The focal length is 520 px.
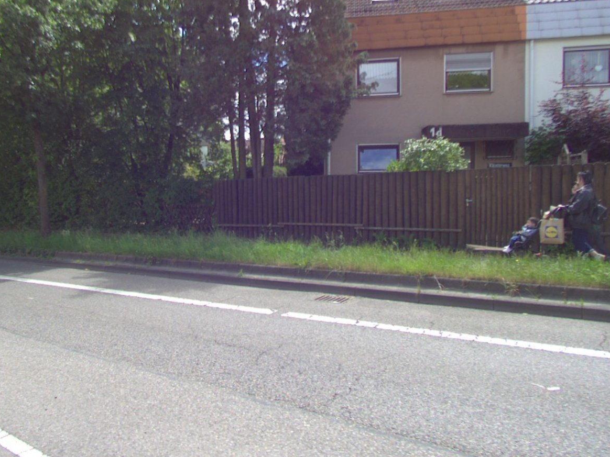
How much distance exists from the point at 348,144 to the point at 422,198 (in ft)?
18.8

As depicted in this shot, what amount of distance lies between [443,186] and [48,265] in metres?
9.45

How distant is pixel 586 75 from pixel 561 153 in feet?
11.8

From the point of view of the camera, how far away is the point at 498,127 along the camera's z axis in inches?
615

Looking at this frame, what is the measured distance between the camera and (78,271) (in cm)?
1166

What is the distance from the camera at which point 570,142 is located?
16.4 metres

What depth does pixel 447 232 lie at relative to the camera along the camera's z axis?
38.5 feet

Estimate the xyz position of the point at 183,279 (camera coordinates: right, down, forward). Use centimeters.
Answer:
(-241, 98, 1014)

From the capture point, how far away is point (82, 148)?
60.6 ft

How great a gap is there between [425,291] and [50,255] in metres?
9.56

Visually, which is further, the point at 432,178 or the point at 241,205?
the point at 241,205

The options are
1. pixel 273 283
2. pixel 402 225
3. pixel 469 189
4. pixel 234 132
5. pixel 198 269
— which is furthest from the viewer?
pixel 234 132

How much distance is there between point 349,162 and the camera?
56.6 feet

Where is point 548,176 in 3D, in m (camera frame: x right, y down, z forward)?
(4.64, -0.99, 10.67)

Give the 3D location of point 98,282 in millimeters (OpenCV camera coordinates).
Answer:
(-4091, 1050, 10004)

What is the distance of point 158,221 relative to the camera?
16849 millimetres

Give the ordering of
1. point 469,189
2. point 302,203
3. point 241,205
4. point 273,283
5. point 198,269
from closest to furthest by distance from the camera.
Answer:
point 273,283 < point 198,269 < point 469,189 < point 302,203 < point 241,205

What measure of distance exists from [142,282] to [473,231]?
6.89 metres

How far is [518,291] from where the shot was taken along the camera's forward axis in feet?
25.0

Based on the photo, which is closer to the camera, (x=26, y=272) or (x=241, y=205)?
(x=26, y=272)

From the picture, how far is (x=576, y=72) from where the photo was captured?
1693 centimetres

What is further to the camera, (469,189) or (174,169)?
(174,169)

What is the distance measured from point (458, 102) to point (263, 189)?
23.1 feet
